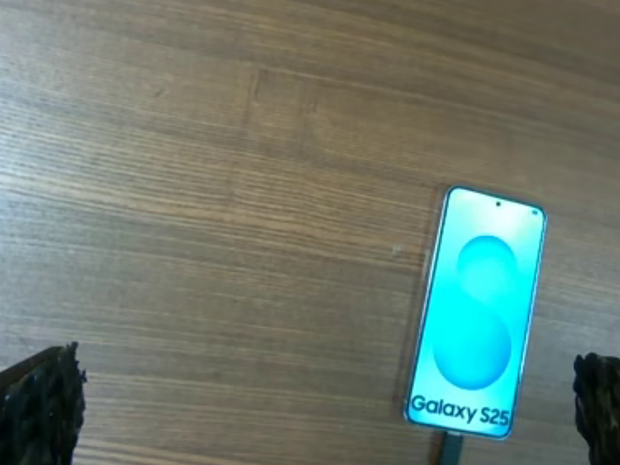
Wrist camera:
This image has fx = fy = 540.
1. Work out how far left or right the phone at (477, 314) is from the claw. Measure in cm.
8.5 cm right
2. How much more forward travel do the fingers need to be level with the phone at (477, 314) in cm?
about 19.3 cm
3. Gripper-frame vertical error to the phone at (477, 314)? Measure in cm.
14.1 cm down
